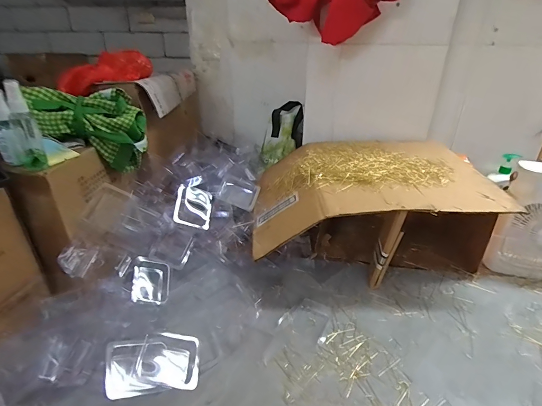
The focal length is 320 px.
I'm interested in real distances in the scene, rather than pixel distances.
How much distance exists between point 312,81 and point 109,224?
0.606 metres

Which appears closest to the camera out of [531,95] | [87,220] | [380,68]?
[87,220]

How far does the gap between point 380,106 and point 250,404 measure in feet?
2.536

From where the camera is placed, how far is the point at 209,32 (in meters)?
0.963

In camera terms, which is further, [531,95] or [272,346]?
[531,95]

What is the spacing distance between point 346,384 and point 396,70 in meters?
0.751

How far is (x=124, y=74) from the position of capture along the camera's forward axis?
758mm

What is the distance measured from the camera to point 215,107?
1.070 m

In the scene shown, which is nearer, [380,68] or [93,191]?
[93,191]

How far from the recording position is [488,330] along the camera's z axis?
58.5 centimetres

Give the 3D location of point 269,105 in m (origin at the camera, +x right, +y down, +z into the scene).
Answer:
(-0.006, -0.313, 1.027)

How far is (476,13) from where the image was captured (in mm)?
836

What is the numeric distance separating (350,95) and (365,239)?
397mm

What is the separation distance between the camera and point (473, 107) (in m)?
0.959

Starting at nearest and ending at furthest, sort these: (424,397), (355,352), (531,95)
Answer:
(424,397), (355,352), (531,95)

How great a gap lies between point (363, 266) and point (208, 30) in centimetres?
81.0

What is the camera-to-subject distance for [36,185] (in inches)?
20.29

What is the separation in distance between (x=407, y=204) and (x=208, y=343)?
0.430 metres

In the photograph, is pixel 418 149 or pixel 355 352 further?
pixel 418 149

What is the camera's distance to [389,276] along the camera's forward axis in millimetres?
721

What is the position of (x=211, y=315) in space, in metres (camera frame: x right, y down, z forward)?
(-0.111, 0.210, 0.594)

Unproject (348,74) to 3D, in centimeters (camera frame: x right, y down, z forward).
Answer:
(20.5, -34.2, 84.9)

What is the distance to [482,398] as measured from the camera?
0.472 m
